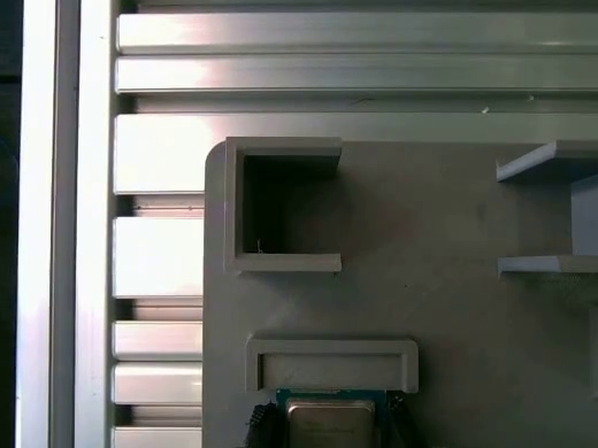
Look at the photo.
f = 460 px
Input: At what distance from the camera does pixel [112, 315] appear in inches?
Output: 6.8 inches
Input: Report the depth value at pixel [43, 398]. Give it in inches.
Output: 6.7 inches
Input: Depth to pixel [278, 67], please. Give it in inches.
Output: 7.1 inches
Input: Can you tell how far the grey fixture plate at pixel [476, 342] is from the camera in inches?
Output: 6.4 inches
Input: closer to camera: pixel [572, 432] or pixel [205, 6]?
Output: pixel [572, 432]
Input: In this picture, how far from the camera is pixel [493, 197] in inches?
Output: 6.5 inches
